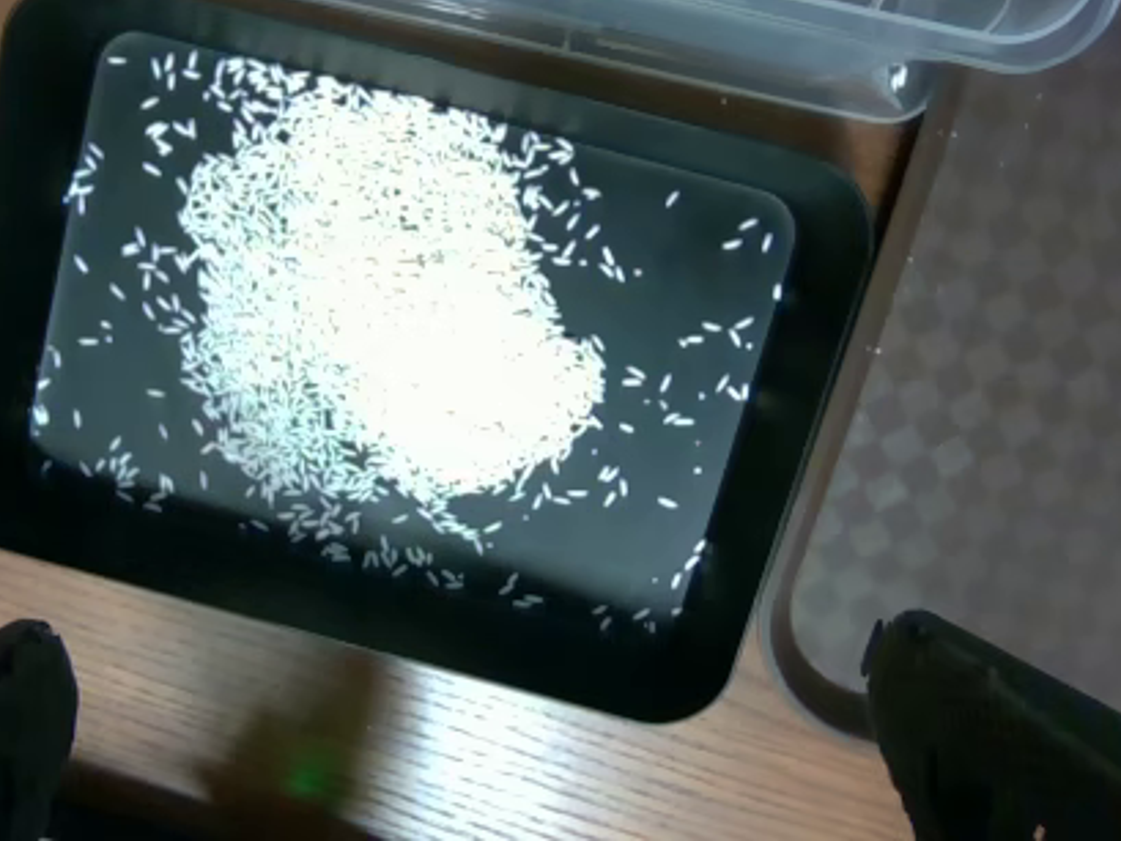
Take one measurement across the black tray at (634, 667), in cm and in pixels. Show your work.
Actual size ≈ 19.7 cm
Edges: (309, 629), (456, 70)
Size in the image = √((456 − 309)² + (629 − 70)²) = 578 px
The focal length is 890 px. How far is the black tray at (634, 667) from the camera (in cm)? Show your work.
Distance from the camera = focal length × actual size / size in the image = 890 × 19.7 / 578 = 30.3 cm
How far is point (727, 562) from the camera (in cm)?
31.1
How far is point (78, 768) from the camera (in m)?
0.350
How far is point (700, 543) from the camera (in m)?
0.317
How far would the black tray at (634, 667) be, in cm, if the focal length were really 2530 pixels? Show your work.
Distance from the camera = focal length × actual size / size in the image = 2530 × 19.7 / 578 = 86.2 cm
